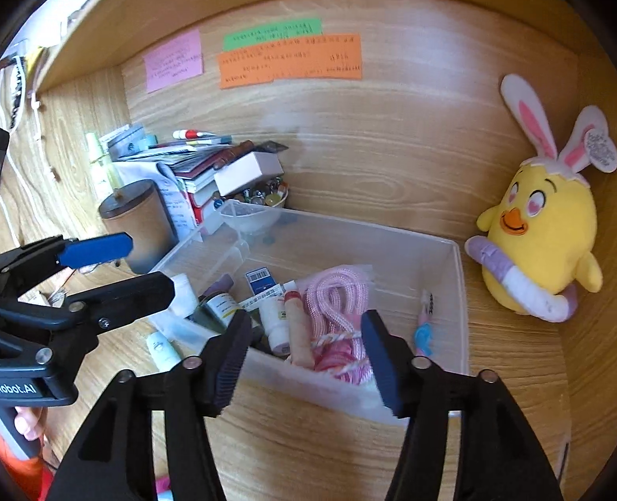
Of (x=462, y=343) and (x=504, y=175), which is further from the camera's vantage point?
(x=504, y=175)

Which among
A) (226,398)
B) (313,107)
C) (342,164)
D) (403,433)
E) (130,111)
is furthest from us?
(130,111)

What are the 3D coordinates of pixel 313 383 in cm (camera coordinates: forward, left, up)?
(12.4, -0.3, -7.5)

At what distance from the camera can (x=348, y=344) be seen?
169 millimetres

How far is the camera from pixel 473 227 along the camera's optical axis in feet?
1.001

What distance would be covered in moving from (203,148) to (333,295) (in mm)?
240

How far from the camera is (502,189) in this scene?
25.3 centimetres

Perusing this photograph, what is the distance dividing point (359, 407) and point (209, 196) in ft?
1.056

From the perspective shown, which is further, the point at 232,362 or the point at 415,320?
the point at 415,320

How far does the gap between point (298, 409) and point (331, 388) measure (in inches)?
2.88

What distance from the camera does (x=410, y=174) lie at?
299 mm

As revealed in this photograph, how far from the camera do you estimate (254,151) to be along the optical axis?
294mm

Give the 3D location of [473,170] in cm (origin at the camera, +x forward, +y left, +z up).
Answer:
(25.9, -22.1, 10.8)

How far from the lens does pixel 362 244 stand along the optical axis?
245 millimetres

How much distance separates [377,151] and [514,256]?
0.694 feet

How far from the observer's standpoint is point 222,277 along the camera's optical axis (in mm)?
259

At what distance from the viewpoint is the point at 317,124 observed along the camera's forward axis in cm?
29.8

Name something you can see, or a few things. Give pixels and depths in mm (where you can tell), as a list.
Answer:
- red cap (292,295): 211 mm
- clear bag (333,298)
- small blue barcode box (260,280): 264 mm
- blue clip (423,329): 200 mm
